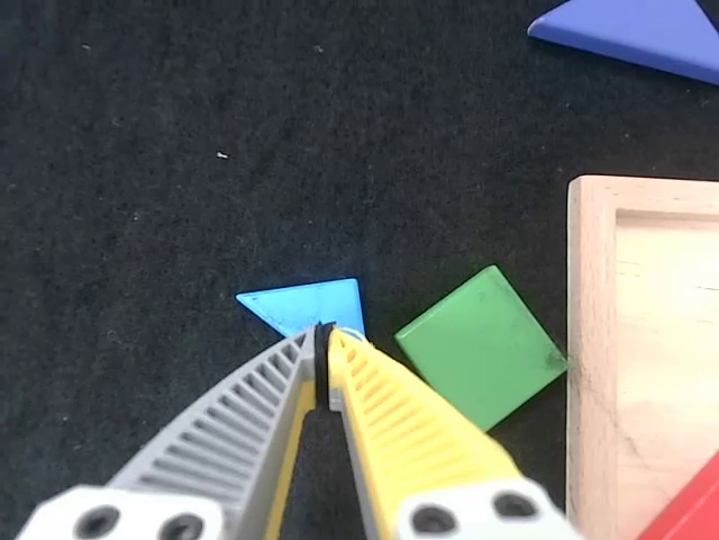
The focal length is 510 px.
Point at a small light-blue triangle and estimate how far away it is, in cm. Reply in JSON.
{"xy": [309, 307], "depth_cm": 14.1}
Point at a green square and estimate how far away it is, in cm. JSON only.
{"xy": [482, 348], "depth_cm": 14.0}
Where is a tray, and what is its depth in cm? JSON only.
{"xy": [590, 339], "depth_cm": 14.5}
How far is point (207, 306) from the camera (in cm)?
14.7
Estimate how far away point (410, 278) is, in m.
0.15
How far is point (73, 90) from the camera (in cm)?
15.5
